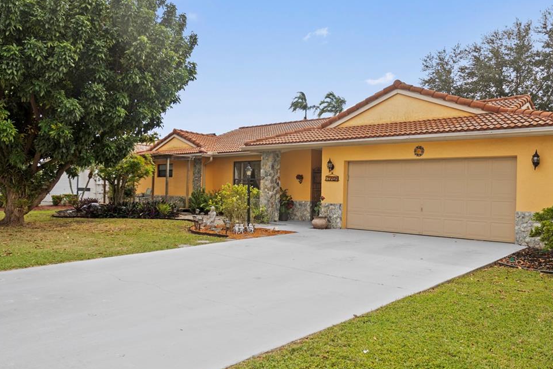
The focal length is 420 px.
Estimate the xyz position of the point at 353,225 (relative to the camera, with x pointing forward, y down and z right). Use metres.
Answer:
(13.70, 1.31, 2.47)

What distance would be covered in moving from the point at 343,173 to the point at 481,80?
2020 cm

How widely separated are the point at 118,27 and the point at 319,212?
8.48 m

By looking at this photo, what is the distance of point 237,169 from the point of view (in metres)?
18.9

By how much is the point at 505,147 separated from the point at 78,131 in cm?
1184

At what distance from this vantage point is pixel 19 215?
13601 millimetres

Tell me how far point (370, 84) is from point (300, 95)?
11.0 meters

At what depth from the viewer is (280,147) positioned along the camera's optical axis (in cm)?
1503

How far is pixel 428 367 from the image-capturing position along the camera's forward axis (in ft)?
11.8

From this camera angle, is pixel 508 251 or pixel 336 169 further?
pixel 336 169

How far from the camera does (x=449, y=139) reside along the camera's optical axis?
11385mm

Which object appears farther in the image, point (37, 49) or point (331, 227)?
point (331, 227)

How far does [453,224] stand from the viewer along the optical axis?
1177 cm

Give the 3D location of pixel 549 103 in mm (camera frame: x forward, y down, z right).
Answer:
(27898, -5211, 17501)

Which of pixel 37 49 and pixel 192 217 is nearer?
pixel 37 49

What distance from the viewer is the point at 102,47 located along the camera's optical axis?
37.7 feet

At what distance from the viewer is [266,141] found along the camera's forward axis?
15338mm

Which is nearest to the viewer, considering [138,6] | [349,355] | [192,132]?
[349,355]

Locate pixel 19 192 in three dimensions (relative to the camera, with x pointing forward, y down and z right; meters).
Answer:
(13.53, 0.27, -8.37)

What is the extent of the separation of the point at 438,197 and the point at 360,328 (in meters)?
8.36

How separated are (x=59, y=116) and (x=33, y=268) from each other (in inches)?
212

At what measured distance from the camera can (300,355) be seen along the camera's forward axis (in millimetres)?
3841

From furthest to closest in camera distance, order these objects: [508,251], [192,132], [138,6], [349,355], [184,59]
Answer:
[192,132] > [184,59] > [138,6] > [508,251] > [349,355]
